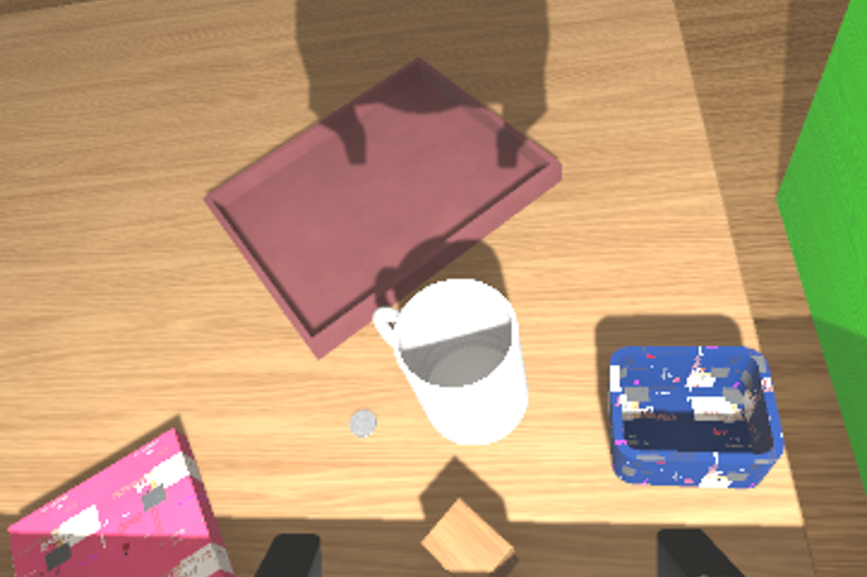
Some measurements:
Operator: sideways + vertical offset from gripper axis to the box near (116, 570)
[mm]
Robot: left by 235 millimetres and down by 170 millimetres
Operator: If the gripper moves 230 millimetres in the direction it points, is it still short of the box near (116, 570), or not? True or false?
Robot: true
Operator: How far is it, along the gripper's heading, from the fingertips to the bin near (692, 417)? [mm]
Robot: 337 millimetres
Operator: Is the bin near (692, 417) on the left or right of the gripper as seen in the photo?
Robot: right
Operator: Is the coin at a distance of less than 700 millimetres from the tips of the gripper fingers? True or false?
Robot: true
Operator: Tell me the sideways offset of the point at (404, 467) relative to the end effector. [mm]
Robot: left by 32 millimetres
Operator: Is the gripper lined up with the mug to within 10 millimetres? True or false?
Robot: false
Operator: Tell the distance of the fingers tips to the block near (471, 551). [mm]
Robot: 295 millimetres
